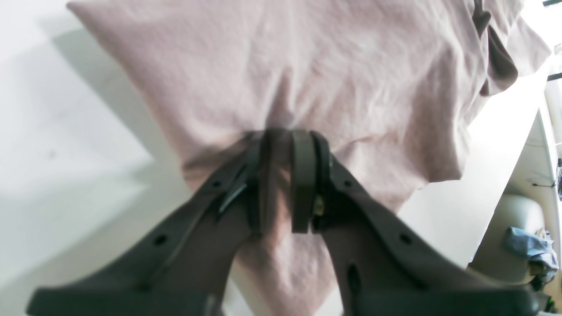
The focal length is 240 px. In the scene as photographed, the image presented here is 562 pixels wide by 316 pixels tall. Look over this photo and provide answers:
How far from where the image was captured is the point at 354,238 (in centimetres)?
7.4

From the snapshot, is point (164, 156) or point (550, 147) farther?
point (550, 147)

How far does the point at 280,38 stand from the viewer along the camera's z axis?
123 millimetres

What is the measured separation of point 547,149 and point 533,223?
0.38 meters

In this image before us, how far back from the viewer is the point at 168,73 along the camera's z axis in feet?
0.32

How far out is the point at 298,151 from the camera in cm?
9.4

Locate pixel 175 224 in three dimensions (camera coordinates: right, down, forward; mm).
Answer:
(-30, 17, 65)

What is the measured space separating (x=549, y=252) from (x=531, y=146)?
519 millimetres

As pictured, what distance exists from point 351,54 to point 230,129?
3.58 inches

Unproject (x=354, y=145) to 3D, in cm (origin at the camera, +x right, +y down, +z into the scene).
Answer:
(4.2, -0.9, 14.7)

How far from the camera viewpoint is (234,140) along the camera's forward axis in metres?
0.11

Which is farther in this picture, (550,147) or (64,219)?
(550,147)

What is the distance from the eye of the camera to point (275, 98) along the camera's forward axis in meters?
0.12

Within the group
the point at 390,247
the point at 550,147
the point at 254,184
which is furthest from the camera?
the point at 550,147

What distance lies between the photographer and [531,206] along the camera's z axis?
1192mm

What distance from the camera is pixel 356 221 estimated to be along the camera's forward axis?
0.241 ft

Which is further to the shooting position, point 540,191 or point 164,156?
point 540,191

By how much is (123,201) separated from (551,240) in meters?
1.82

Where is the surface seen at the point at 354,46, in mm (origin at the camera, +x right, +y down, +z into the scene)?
(42, -71, 147)

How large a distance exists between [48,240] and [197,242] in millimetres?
69

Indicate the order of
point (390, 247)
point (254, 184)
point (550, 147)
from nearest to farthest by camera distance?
point (390, 247)
point (254, 184)
point (550, 147)

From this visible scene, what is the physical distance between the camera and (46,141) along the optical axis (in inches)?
3.44
